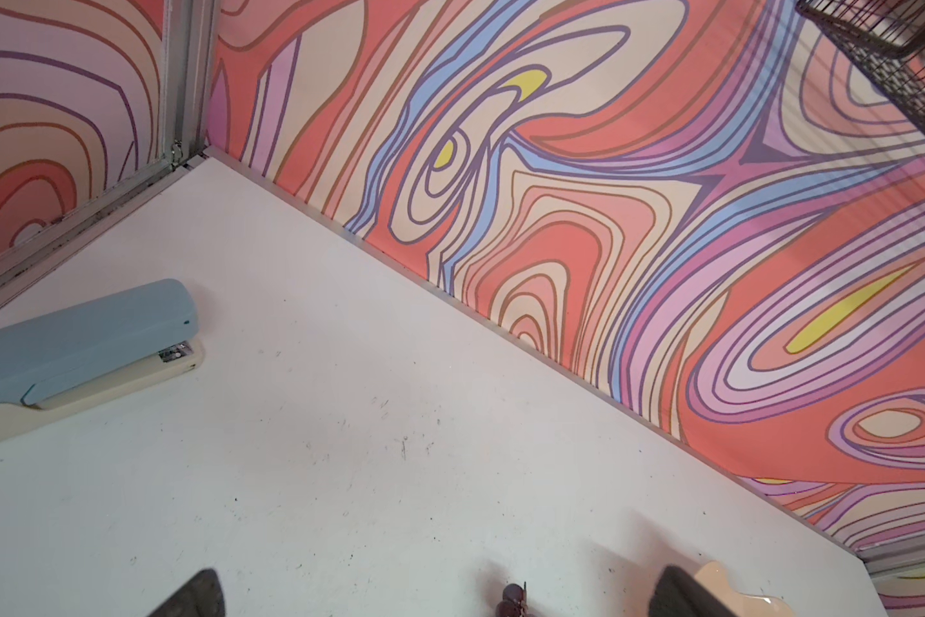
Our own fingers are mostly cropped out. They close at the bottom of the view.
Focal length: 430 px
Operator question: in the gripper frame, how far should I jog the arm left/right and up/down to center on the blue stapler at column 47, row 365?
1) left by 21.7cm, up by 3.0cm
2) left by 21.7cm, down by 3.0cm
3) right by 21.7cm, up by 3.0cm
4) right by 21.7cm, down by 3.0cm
2) left by 21.7cm, down by 3.0cm
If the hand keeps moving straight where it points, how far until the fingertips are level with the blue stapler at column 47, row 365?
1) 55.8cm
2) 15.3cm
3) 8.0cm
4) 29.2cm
2) 15.3cm
